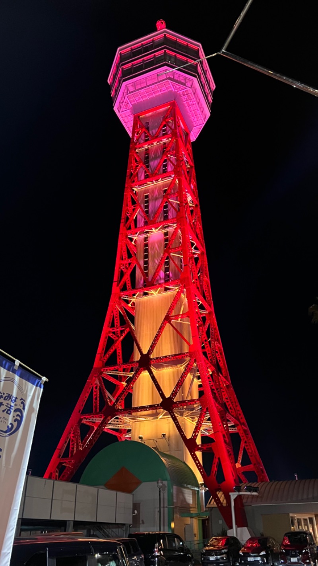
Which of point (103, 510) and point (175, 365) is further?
point (175, 365)

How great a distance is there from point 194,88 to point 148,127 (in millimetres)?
6119

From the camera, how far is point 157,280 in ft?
128

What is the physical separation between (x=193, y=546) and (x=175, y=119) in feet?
111

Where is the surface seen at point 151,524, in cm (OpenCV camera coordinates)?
(-38, 1242, 2525)

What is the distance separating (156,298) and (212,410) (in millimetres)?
11638

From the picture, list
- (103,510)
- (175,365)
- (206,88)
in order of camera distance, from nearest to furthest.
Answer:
1. (103,510)
2. (175,365)
3. (206,88)

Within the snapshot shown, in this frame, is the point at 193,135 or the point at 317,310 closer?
the point at 317,310

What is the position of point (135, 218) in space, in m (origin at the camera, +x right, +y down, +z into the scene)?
(-2.53, -7.04, 53.41)

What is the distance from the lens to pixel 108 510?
23.2 meters

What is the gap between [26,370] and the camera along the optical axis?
18.8 feet

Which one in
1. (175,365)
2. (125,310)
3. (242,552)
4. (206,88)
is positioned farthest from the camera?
(206,88)

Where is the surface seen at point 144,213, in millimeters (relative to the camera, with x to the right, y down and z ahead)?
(-1261, -5866, 41469)

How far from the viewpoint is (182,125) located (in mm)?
46812

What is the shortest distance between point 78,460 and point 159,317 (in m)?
11.9

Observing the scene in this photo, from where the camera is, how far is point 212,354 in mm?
37469

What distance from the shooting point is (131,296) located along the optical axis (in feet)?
131

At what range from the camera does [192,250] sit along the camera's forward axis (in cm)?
3966

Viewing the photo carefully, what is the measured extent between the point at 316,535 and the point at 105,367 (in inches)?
696

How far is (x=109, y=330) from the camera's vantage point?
3750cm

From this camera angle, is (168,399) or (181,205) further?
(181,205)

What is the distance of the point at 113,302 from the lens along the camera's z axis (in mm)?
38188

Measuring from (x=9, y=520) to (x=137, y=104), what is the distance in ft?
155
